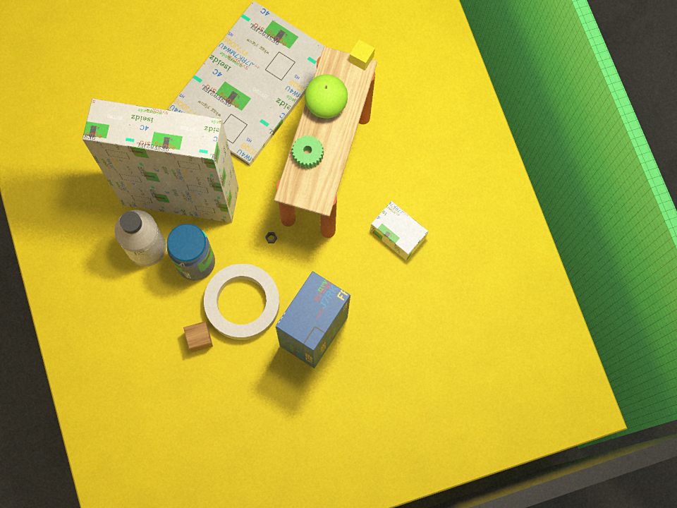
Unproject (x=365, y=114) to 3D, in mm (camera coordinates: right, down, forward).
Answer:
(43, -221, 1620)

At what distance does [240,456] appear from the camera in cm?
152.0

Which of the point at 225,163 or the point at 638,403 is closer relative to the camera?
the point at 225,163

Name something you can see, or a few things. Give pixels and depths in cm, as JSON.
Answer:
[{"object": "cube", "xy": [197, 336], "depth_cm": 153.0}, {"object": "bottle", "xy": [140, 238], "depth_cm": 148.4}]

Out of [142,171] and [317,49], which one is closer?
[142,171]

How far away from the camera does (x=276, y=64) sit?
1664 mm

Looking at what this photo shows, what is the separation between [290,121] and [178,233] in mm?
298

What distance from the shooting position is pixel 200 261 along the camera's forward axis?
1.495m

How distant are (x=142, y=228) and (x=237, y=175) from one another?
0.705 ft

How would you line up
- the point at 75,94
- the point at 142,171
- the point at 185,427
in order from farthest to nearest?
the point at 75,94 > the point at 185,427 > the point at 142,171

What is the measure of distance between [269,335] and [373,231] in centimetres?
22.9

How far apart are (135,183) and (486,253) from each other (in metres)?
0.552

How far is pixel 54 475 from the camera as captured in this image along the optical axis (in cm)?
209.4

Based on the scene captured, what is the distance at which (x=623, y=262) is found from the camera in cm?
155.9

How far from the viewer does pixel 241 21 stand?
168.3cm

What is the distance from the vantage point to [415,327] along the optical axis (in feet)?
5.165

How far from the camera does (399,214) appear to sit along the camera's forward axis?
62.17 inches

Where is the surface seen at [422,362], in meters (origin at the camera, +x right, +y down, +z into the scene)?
(0.128, 0.165, 1.560)
